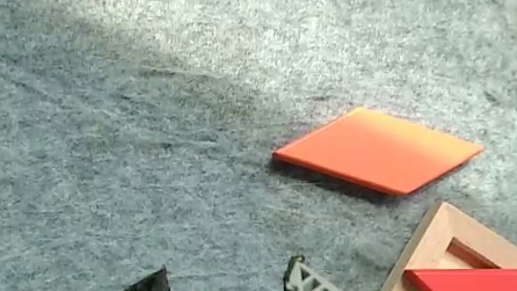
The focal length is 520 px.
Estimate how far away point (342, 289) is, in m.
0.187
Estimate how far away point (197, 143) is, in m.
0.187
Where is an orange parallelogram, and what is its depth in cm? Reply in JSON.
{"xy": [378, 150], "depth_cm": 18.2}
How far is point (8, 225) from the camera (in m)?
0.180
